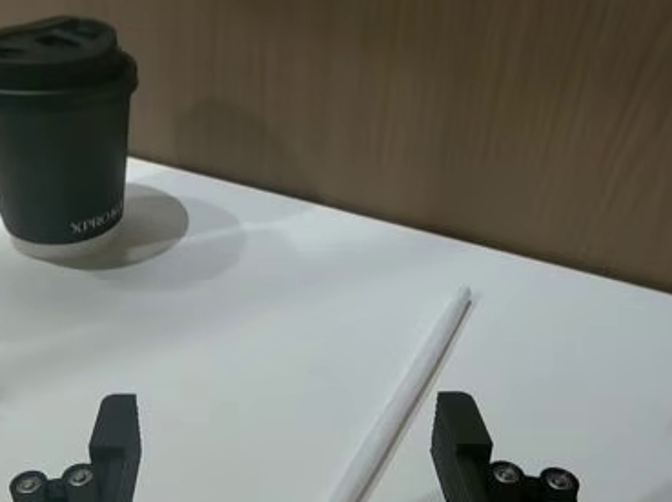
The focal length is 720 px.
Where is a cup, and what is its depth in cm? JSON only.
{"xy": [53, 144], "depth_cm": 33.2}
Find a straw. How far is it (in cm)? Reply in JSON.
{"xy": [399, 401], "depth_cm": 30.2}
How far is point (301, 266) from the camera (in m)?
0.380
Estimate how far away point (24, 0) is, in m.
0.463
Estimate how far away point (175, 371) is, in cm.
31.2
